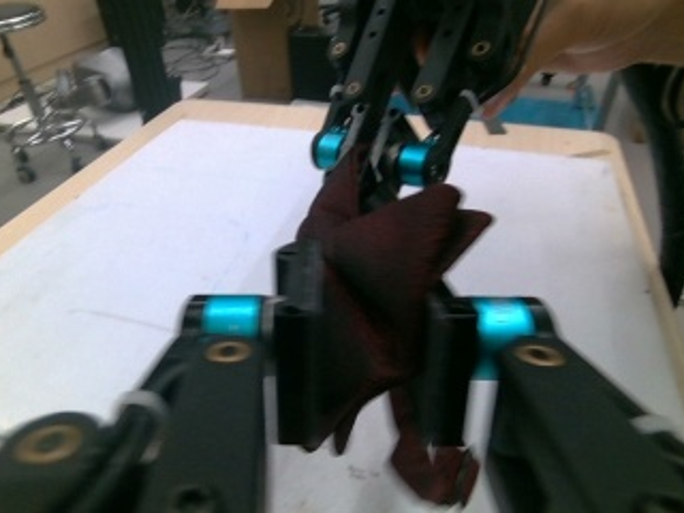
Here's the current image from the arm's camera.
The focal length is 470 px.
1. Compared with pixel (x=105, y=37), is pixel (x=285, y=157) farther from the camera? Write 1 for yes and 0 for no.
0
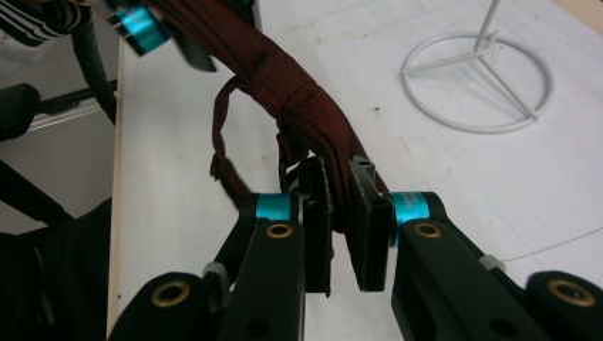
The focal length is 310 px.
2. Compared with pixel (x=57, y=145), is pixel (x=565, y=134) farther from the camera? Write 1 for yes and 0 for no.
0
